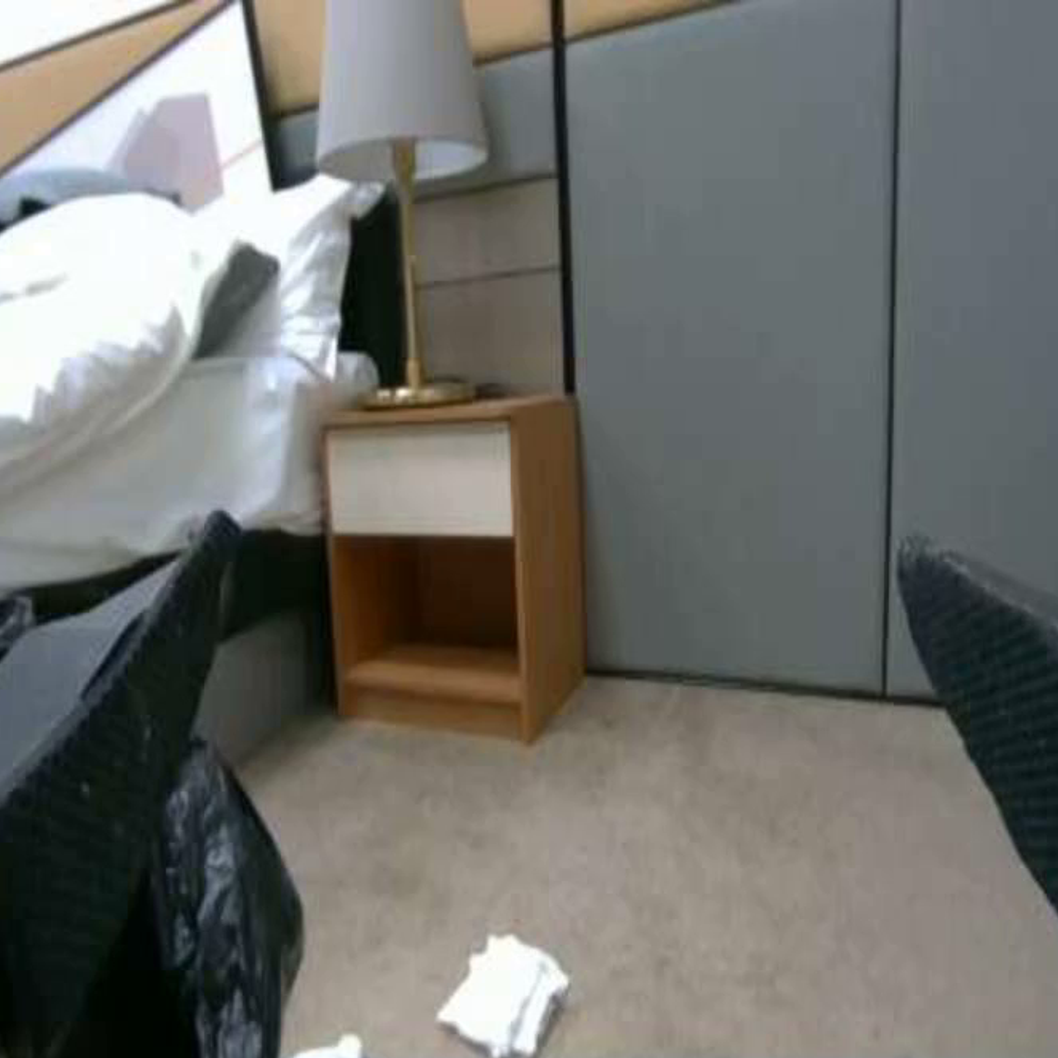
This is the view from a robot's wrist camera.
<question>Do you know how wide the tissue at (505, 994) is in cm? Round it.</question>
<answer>roughly 10 cm</answer>
